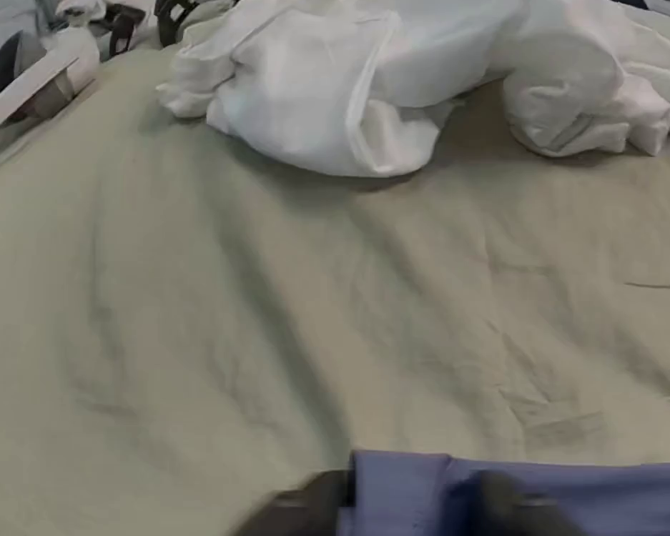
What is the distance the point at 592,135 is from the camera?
181 mm

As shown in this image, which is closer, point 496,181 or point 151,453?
point 151,453

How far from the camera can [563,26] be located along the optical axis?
0.154 meters

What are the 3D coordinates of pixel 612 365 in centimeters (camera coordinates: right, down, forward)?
(9.7, 3.4, 11.6)

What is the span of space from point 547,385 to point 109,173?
0.897 feet

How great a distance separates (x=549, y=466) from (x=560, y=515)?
0.084ft

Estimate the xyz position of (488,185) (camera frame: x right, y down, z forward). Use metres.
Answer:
(0.074, -0.042, 0.186)

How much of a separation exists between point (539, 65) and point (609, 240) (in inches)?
3.60

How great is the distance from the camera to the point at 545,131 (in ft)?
0.601

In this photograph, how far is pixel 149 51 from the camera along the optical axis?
17.66 inches

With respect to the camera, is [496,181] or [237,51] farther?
[237,51]

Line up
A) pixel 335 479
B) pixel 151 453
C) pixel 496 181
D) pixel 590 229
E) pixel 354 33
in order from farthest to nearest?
pixel 354 33
pixel 496 181
pixel 590 229
pixel 151 453
pixel 335 479

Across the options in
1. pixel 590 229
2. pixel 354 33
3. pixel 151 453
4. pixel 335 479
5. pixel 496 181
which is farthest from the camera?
pixel 354 33

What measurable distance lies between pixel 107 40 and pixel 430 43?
562 mm

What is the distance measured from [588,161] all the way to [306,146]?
15.5 centimetres

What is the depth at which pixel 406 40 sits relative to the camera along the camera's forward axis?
20.0cm

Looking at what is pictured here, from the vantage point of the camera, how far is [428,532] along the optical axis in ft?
0.281

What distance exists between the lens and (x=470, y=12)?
18.9cm

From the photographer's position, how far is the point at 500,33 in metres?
0.168

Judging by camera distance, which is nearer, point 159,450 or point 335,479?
point 335,479

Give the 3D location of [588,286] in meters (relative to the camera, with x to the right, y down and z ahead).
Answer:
(0.101, 0.006, 0.140)

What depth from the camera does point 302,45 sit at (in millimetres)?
217

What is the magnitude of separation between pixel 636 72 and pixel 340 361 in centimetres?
24.6
